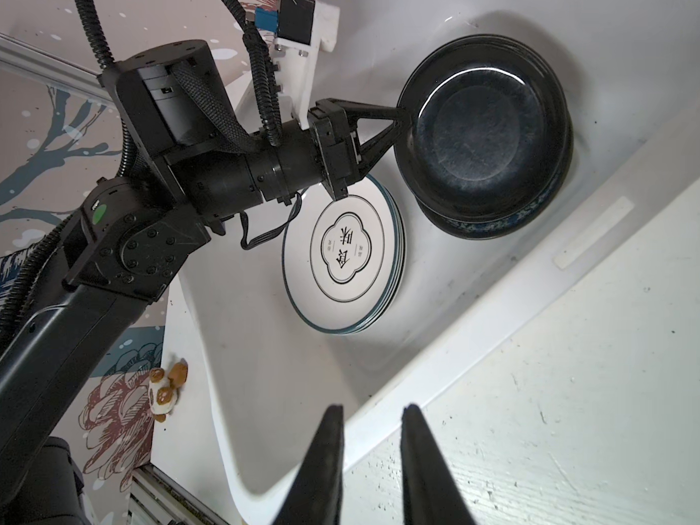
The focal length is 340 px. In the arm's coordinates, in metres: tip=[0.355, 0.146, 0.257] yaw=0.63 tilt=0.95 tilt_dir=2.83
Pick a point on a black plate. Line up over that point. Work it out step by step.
Black plate: at (485, 147)
Spot straight below the gripper: (555, 351)
Offset right in the picture ≈ -0.031 m
Offset up in the picture ≈ 0.168 m
Picture right, in the arm's axes = (cos(yaw), sin(yaw)) = (cos(0.63), sin(0.63)) = (0.808, 0.589)
Picture up, in the arm's axes = (-sin(yaw), cos(yaw)) = (-0.589, 0.808)
Move = offset right · picture right + offset up · picture up = -0.031 · (0.808, 0.589) + 0.168 · (-0.589, 0.808) = (-0.124, 0.117) m
Goal = tip + move = (0.355, 0.146) + (-0.124, 0.117) = (0.231, 0.263) m
Distance to move = √((-0.124)² + 0.117²) = 0.170 m
Already lined up (within 0.02 m)? 0.170 ≥ 0.02, so no
